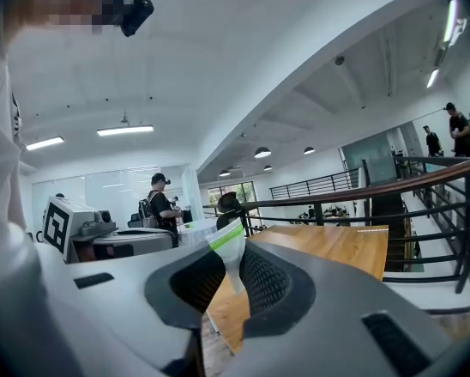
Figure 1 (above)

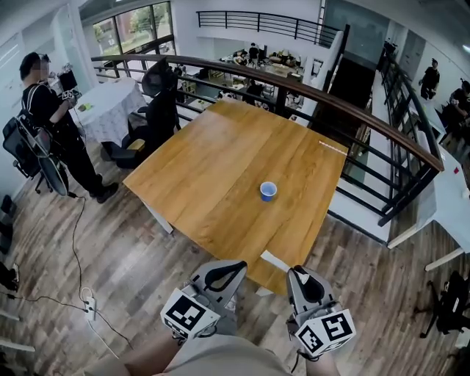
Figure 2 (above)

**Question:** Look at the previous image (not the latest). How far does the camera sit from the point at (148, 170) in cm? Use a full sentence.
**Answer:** Relative to the camera, the point at (148, 170) sits at a depth of 341 cm.

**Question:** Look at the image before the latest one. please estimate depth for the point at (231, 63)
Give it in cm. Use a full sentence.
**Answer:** Looking through the camera, the point at (231, 63) is about 167 cm away.

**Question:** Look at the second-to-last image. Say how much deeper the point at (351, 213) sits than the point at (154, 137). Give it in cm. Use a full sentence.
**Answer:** The extra depth of the point at (351, 213) over the point at (154, 137) is 209 cm.

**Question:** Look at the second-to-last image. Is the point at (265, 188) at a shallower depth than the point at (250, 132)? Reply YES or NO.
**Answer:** NO

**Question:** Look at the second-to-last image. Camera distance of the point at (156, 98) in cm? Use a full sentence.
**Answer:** The camera is separated from the point at (156, 98) by 249 cm.

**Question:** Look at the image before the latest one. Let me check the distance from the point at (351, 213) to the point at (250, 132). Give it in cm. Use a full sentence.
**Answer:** A straight line from the point at (351, 213) to the point at (250, 132) would be 681 cm long.

